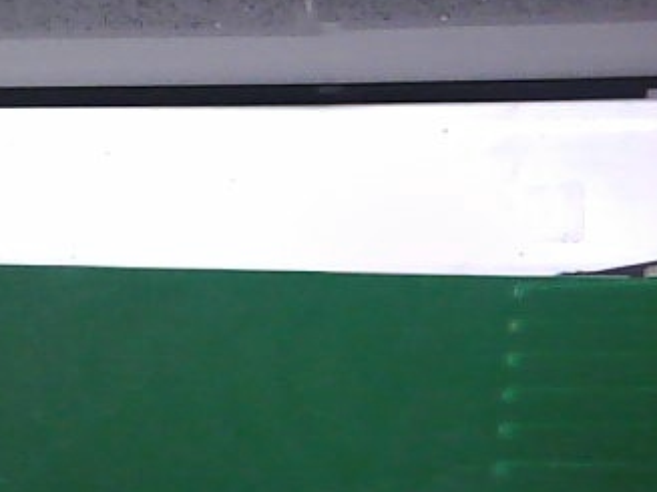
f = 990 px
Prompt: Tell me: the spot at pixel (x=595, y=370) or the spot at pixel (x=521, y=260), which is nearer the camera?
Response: the spot at pixel (x=595, y=370)

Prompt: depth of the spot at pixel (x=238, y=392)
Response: 349 millimeters

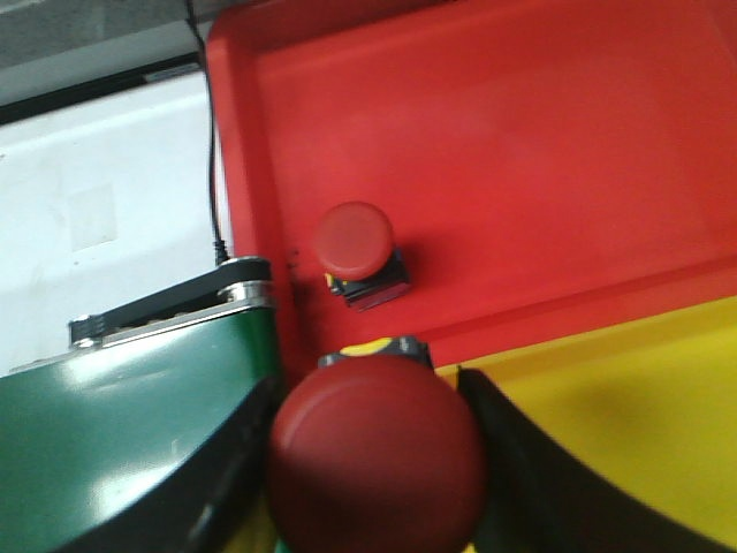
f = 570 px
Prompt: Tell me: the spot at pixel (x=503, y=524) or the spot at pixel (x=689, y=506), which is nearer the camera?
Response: the spot at pixel (x=503, y=524)

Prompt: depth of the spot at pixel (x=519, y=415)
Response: 94 millimeters

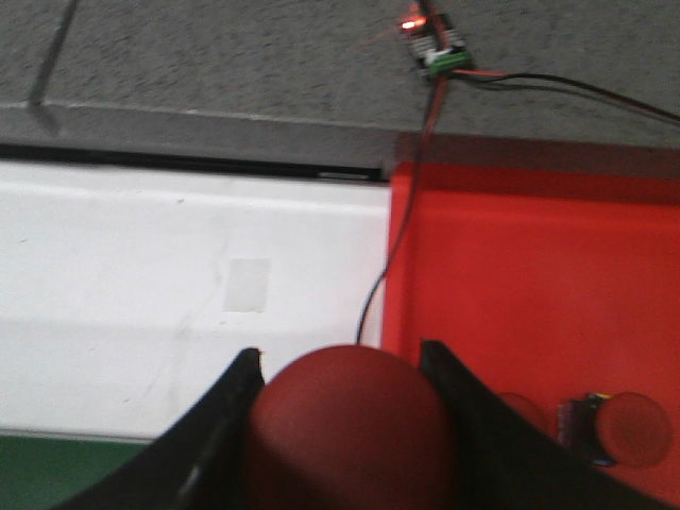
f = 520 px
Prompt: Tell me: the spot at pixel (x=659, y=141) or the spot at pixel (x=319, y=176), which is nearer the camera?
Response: the spot at pixel (x=659, y=141)

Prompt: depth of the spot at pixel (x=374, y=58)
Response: 343 millimeters

